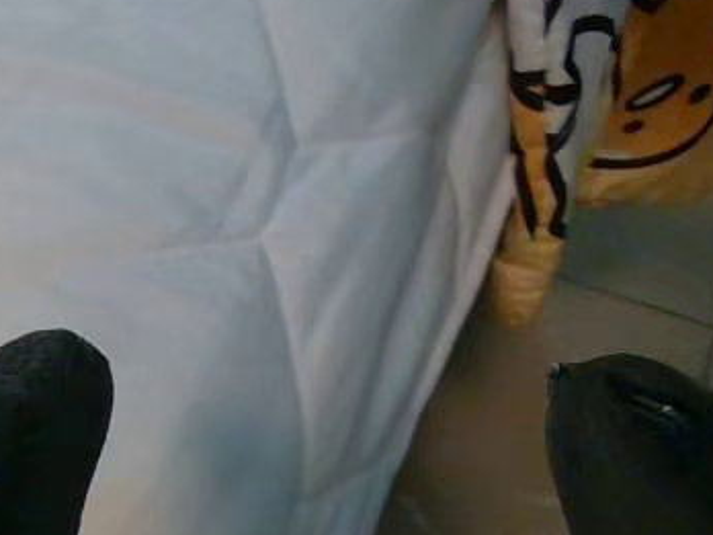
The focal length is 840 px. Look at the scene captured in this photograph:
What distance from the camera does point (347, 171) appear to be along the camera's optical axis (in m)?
0.27

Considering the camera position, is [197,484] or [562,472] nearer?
[562,472]

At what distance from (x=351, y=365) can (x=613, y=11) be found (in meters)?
0.20

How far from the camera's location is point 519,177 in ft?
1.16

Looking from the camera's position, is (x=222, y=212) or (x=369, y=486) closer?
(x=222, y=212)

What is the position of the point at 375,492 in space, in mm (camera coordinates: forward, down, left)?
(300, 81, -7)

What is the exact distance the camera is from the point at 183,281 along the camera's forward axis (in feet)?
0.78

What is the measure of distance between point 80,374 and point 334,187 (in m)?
0.18

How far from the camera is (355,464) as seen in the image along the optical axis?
284 mm

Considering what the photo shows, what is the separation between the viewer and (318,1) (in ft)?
0.92

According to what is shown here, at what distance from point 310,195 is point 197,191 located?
3.7 centimetres

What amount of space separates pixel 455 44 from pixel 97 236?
15.3 cm

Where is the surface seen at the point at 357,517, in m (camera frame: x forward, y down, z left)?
(0.289, 0.087, 0.000)

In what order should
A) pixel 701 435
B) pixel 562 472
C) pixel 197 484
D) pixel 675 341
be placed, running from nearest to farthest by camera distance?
pixel 701 435 → pixel 562 472 → pixel 197 484 → pixel 675 341

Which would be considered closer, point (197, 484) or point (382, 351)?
point (197, 484)

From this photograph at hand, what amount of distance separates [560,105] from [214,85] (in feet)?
0.49

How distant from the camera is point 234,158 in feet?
0.84

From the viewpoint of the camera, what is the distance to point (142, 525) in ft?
0.71

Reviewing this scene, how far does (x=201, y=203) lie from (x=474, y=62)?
13.1 cm

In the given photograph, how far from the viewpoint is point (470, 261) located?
1.135 ft

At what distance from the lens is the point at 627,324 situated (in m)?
0.88

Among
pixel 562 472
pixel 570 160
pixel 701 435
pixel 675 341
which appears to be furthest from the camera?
pixel 675 341

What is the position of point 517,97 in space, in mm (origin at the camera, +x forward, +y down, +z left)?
(342, -66, -62)
